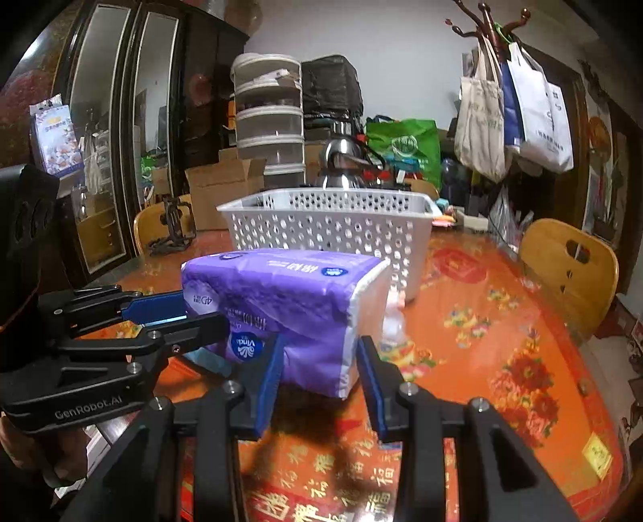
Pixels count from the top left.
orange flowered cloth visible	True.
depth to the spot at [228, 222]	33.3 cm.
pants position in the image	Pants not found.
